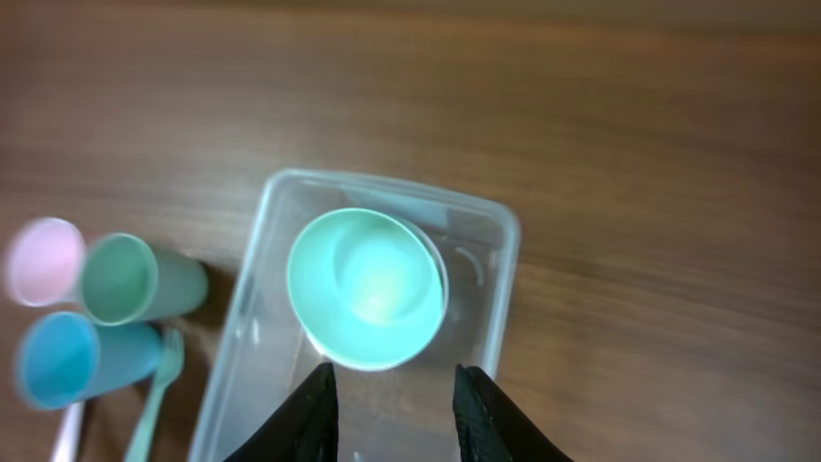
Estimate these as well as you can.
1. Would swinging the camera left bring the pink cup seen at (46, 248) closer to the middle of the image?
Yes.
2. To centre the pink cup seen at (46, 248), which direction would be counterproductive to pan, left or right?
Right.
